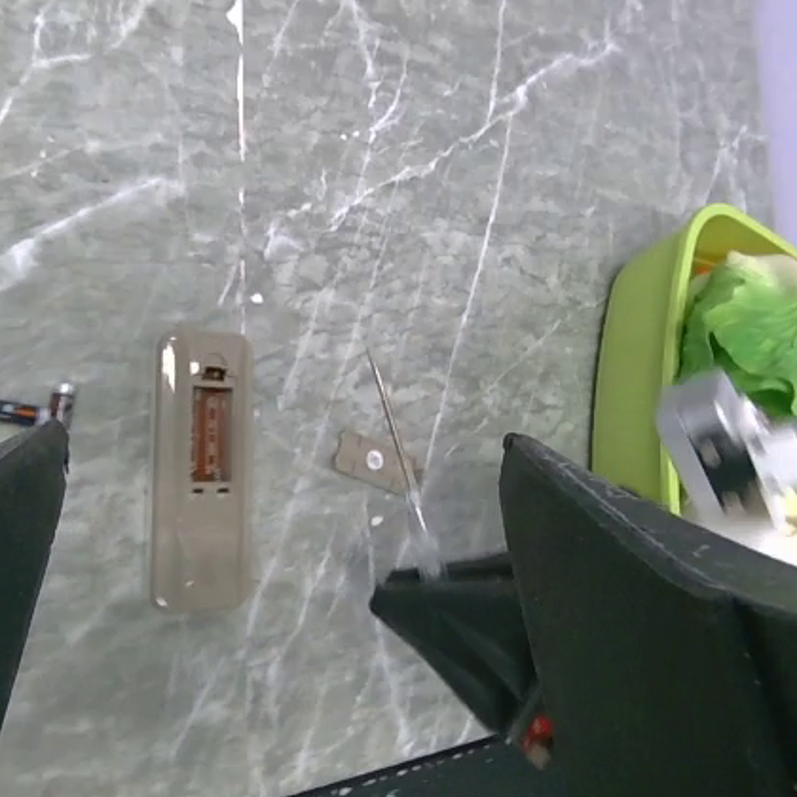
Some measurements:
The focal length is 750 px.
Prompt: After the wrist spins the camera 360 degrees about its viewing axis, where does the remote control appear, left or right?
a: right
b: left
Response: b: left

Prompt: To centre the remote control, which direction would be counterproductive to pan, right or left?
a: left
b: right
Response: b: right

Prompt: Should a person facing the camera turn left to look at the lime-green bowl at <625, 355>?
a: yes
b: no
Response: a: yes

